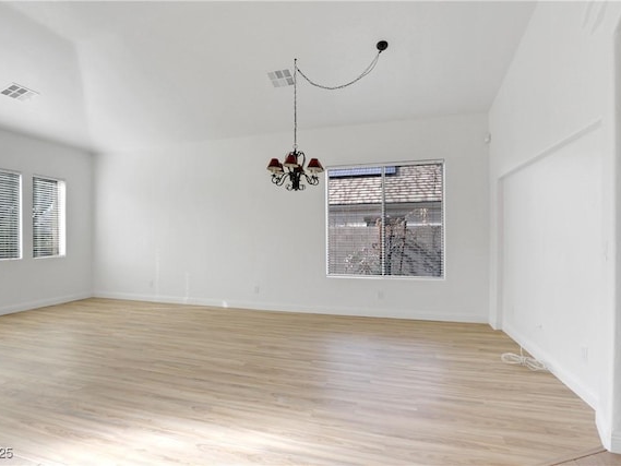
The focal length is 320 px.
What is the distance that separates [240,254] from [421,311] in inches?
125

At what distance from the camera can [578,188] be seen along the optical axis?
262 centimetres

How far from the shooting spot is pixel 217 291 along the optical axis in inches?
231

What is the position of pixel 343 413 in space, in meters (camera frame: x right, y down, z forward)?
(0.23, 1.31, 2.33)

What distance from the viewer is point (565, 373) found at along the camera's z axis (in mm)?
2806

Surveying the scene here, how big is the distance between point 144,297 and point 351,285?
4.16m

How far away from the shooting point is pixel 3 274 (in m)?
5.10

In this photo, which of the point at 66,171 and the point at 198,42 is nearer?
the point at 198,42

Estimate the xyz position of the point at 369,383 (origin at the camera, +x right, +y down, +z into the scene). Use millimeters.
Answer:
(513, 1322, 2820)

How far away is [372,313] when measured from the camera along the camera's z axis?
5126 millimetres

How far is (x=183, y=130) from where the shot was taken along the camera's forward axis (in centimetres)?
558

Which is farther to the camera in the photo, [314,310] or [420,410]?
[314,310]

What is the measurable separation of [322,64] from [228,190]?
9.25 feet

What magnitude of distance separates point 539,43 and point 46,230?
7.84m

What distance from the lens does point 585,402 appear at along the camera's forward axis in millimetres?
2506

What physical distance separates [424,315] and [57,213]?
22.8ft

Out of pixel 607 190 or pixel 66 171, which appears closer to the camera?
pixel 607 190

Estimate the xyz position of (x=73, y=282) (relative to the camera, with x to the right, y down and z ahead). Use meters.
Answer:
(-4.76, 0.98, 6.24)

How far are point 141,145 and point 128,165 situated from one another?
1.86 feet

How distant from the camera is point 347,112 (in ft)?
16.0

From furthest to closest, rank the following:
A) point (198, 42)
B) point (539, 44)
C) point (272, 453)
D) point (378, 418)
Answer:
point (198, 42) > point (539, 44) > point (378, 418) > point (272, 453)

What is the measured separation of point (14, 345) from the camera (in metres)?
3.67

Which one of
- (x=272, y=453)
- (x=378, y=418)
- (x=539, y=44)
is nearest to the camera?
(x=272, y=453)
